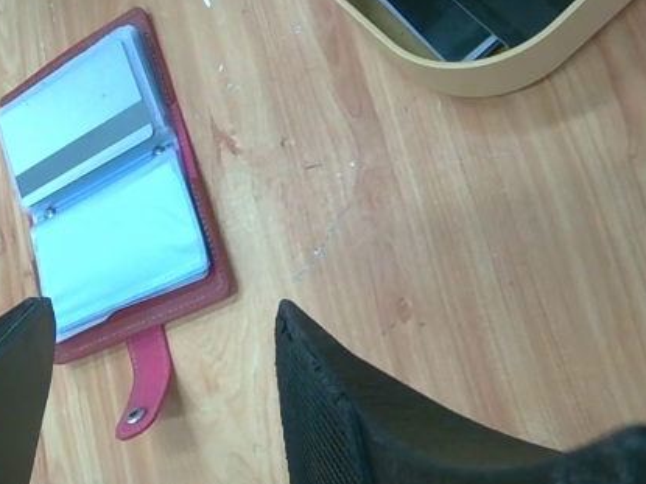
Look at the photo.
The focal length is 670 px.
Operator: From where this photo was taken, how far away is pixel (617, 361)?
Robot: 0.25 meters.
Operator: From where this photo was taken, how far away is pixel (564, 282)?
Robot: 0.26 meters.
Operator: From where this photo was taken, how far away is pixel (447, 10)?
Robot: 0.26 meters.
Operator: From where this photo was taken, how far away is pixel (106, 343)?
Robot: 0.31 meters.
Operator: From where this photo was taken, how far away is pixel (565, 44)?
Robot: 0.24 meters.
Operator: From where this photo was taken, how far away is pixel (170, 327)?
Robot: 0.31 meters.
